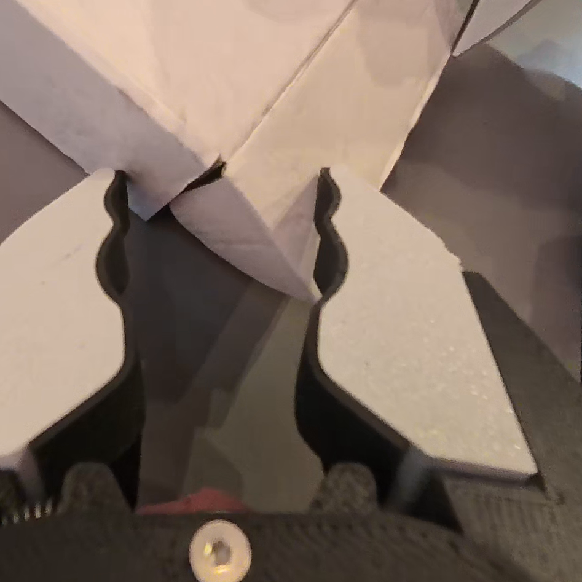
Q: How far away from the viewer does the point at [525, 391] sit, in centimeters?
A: Somewhere near 7.8 cm.
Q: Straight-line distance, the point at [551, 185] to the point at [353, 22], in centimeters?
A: Roughly 17.3 cm.
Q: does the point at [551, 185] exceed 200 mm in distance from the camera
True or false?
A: True.
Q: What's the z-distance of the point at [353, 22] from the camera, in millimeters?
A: The point at [353, 22] sits about 152 mm away.
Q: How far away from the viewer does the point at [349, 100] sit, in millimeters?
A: Looks like 153 mm.
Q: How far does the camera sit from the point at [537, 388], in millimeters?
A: 79 mm.
